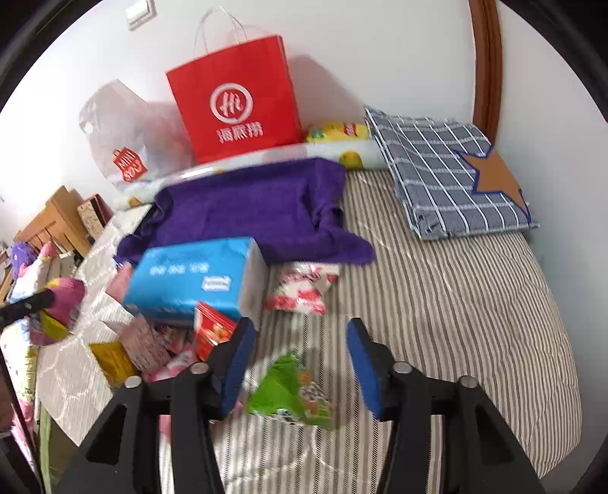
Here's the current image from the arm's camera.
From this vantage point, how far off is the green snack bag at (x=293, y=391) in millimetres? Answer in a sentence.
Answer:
The camera depth at the green snack bag at (x=293, y=391) is 149 millimetres.
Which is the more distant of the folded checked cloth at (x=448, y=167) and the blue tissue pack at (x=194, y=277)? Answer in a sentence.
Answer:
Between the folded checked cloth at (x=448, y=167) and the blue tissue pack at (x=194, y=277), the object deeper in the scene is the folded checked cloth.
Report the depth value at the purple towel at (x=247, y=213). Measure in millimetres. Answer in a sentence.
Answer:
Along the camera's viewing axis, the purple towel at (x=247, y=213) is 356 millimetres out.
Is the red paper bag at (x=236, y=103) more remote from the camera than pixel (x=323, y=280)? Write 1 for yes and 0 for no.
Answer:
1
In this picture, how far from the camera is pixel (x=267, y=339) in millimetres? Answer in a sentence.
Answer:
Along the camera's viewing axis, pixel (x=267, y=339) is 224 millimetres out.
